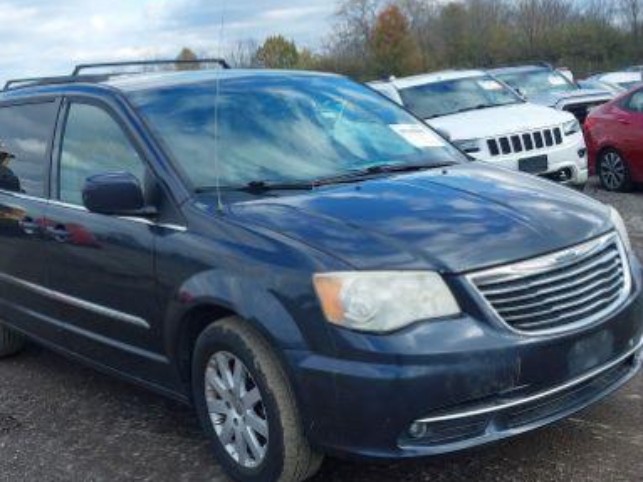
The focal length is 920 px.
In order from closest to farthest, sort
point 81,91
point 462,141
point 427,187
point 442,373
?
1. point 442,373
2. point 427,187
3. point 81,91
4. point 462,141

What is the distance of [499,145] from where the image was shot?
10548 mm

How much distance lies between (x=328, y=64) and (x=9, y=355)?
110 ft

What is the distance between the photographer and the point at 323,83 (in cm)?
537

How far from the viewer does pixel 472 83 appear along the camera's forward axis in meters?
12.5

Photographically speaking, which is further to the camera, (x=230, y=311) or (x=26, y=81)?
(x=26, y=81)

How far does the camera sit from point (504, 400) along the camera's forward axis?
3.51m

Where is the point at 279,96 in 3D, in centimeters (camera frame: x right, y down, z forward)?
(-23, -77, 495)

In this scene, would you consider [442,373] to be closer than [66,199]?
Yes

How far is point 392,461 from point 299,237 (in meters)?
0.94

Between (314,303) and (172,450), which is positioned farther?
(172,450)

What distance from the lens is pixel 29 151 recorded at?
17.7ft

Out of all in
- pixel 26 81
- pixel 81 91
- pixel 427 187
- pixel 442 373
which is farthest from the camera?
pixel 26 81

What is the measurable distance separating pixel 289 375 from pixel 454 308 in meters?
0.69

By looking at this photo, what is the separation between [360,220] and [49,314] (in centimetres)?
233

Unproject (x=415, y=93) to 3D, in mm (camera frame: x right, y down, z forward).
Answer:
(1248, -1964, 12451)

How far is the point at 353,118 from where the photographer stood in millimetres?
5033

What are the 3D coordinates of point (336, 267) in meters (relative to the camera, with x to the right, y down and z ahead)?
(0.06, 0.10, 3.46)

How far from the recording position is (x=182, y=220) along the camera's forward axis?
13.4 feet

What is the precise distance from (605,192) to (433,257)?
9.45m

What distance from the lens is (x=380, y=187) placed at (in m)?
4.21

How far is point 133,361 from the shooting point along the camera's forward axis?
15.0ft

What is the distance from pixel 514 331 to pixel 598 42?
163 feet
